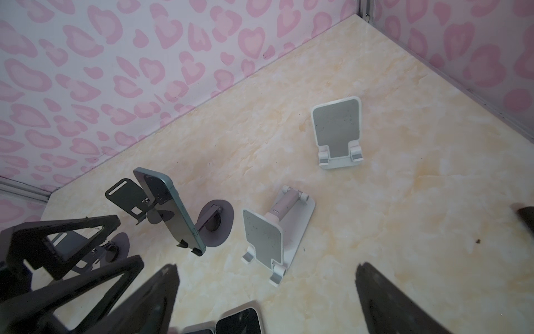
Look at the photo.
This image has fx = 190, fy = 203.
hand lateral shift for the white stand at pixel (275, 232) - 1.4 centimetres to the right
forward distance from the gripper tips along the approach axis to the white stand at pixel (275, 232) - 10.3 centimetres
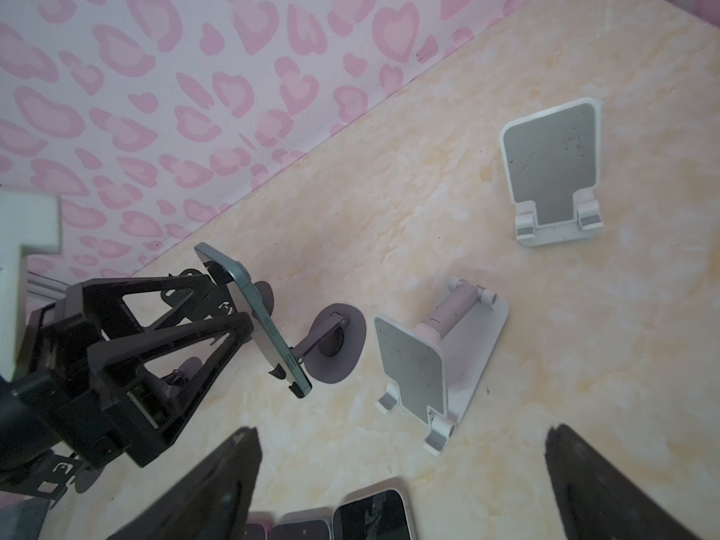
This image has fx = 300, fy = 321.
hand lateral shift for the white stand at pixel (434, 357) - 2.4 centimetres to the right
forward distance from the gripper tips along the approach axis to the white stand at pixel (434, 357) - 8.6 centimetres
